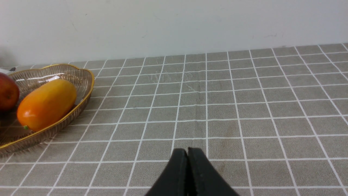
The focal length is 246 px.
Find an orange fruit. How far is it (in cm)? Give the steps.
Location: (46, 103)
Edges: (21, 124), (73, 84)
Size in the image = √((73 - 21)² + (124 - 84)²) = 66 px
Actual size ≈ 10.7 cm
Depth = focal length · actual size / size in the image = 246 · 10.7 / 66 = 39.9 cm
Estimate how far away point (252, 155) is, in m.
0.308
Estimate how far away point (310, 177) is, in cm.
27.3
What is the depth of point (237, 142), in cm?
32.9
